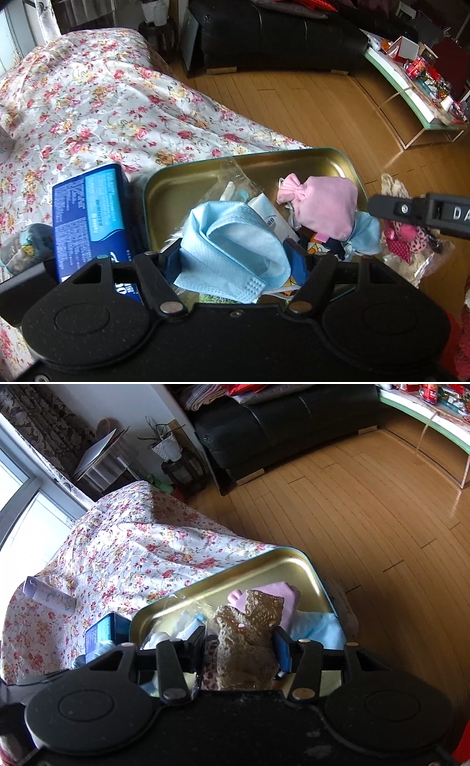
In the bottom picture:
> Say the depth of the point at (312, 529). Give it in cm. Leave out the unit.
77.2
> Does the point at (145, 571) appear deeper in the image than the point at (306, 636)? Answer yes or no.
Yes.
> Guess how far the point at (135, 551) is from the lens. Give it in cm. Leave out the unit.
47.4
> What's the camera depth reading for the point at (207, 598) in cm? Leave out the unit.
33.1
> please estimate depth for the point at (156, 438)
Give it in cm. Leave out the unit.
94.2
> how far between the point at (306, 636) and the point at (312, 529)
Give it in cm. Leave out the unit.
62.8
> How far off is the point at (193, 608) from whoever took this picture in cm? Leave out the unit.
32.0
